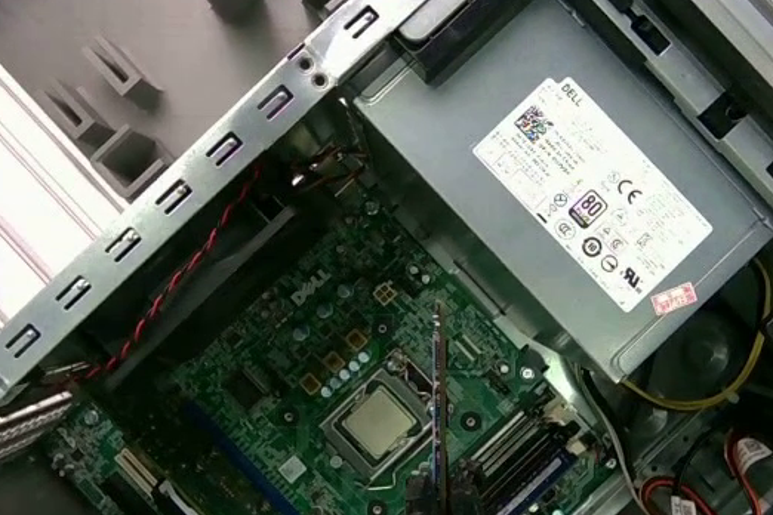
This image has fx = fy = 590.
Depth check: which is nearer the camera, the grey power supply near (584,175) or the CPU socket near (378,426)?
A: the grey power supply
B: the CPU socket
A
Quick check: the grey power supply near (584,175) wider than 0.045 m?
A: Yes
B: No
A
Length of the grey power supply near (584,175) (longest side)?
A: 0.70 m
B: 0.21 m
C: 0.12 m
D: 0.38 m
C
